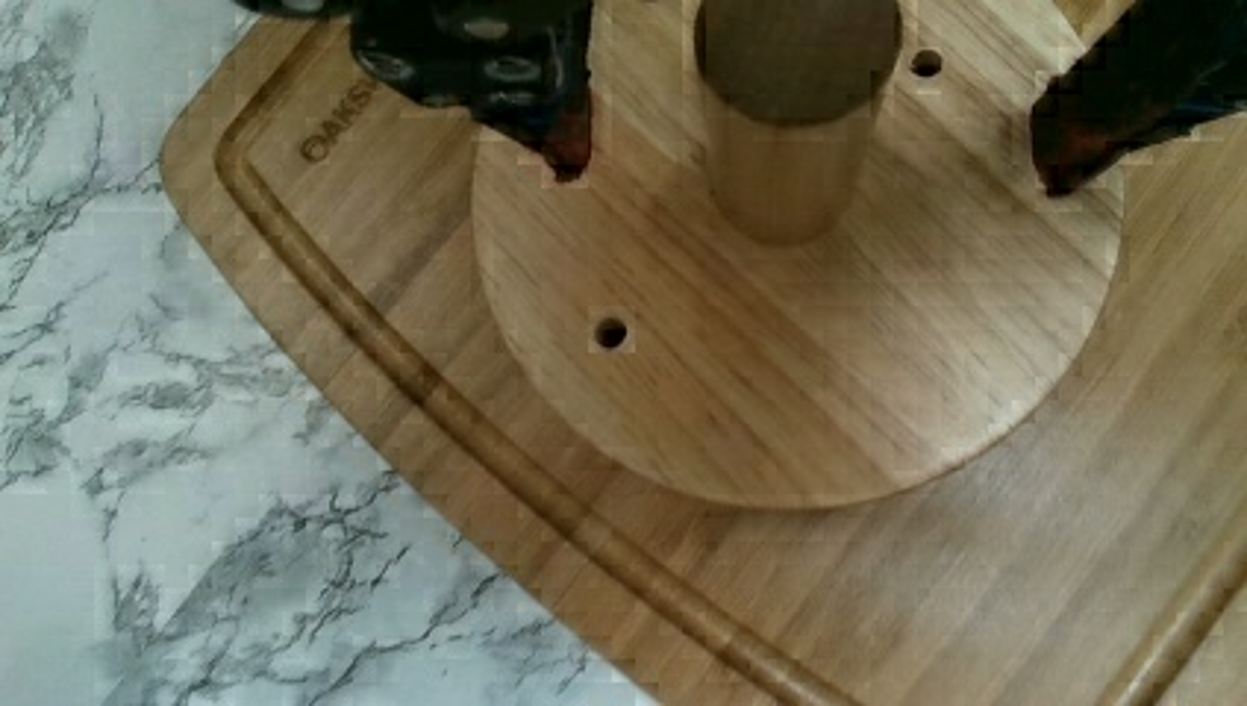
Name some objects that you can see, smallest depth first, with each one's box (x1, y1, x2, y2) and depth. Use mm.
1. wooden cylinder: [694, 0, 900, 244]; 135 mm
2. round wooden disc: [474, 0, 1123, 506]; 192 mm
3. wooden cutting board: [162, 21, 1247, 706]; 203 mm

